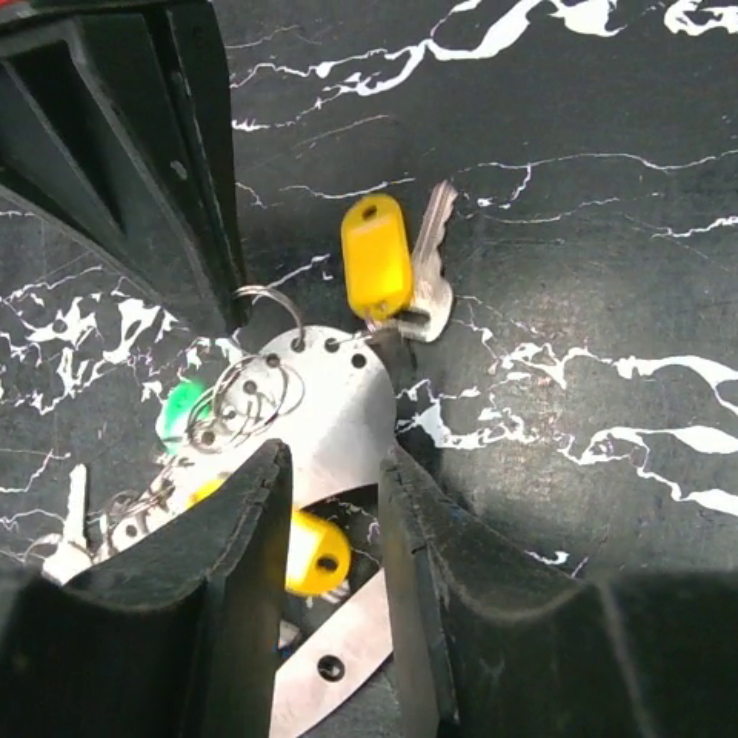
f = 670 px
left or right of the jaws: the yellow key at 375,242 right
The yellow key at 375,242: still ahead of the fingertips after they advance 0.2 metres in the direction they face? no
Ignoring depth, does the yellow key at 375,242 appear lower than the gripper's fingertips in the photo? no
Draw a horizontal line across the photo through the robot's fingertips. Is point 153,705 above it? no
